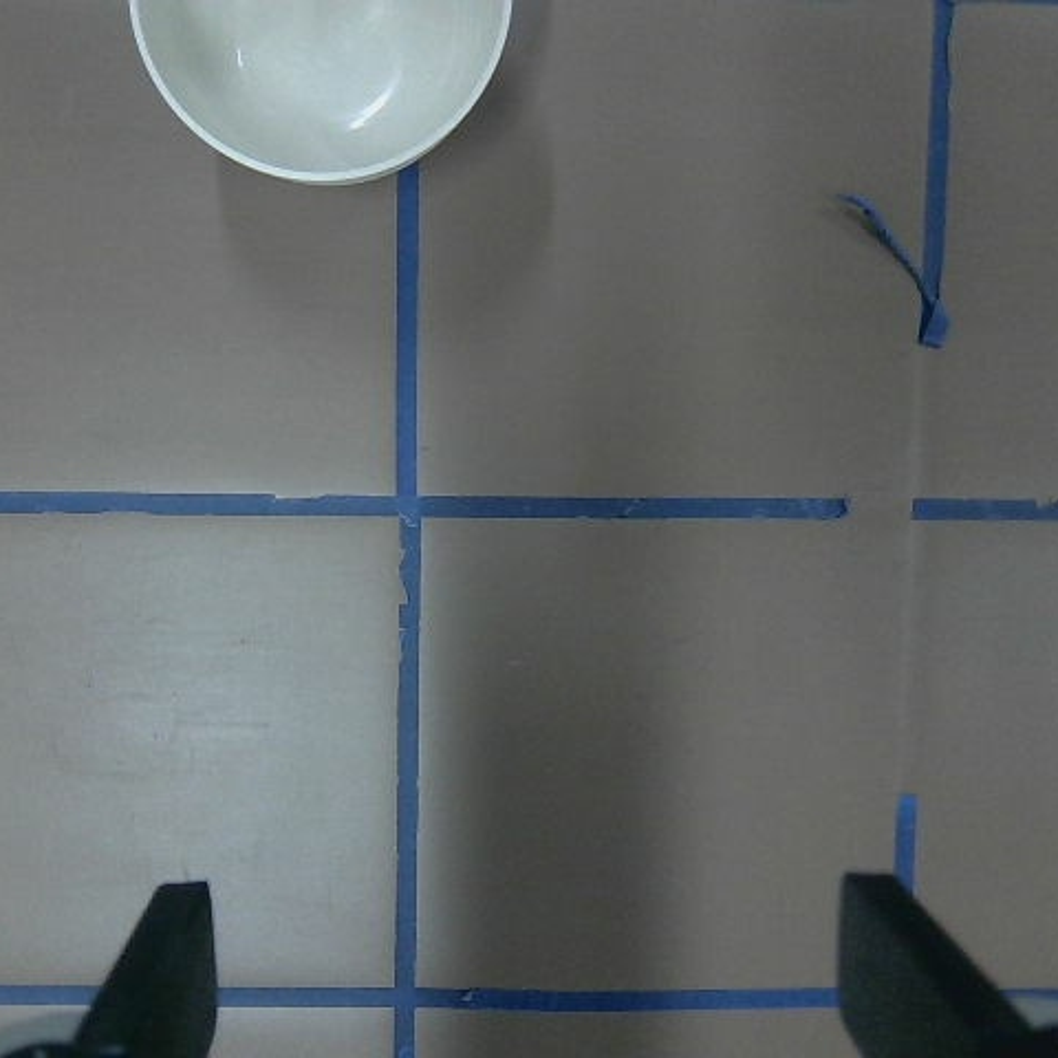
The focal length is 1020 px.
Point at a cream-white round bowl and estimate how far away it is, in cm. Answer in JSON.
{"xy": [309, 89], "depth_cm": 46.4}
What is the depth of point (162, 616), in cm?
48.7
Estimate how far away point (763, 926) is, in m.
0.50
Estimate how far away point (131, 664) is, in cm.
48.8
